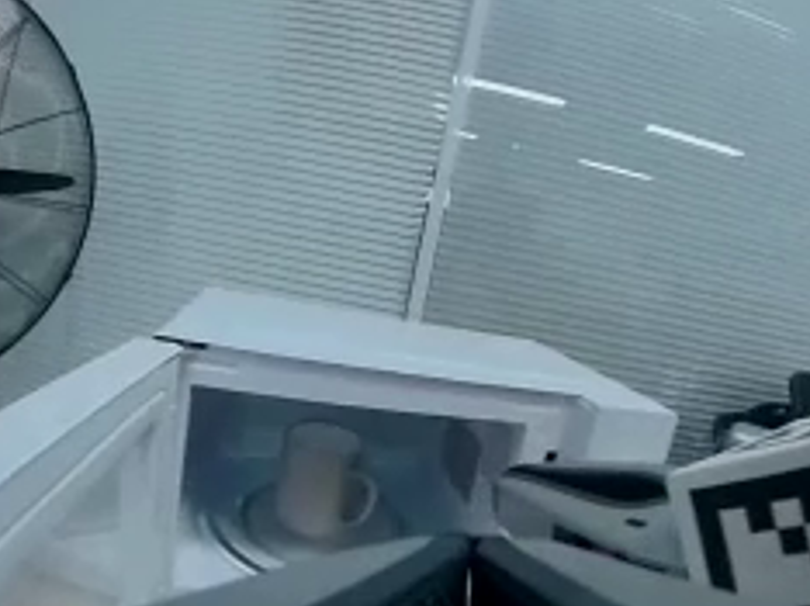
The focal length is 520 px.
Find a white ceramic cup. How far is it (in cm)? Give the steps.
Position in the image: (327, 496)
Opposite edges: (278, 481), (372, 481)
Size in pixels = 372 - 278 = 94 px
Real size ≈ 9.1 cm
Distance = focal length · real size / size in pixels = 520 · 9.1 / 94 = 50.3 cm
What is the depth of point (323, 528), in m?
0.481
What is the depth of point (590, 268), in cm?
108.9
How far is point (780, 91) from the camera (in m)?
1.089
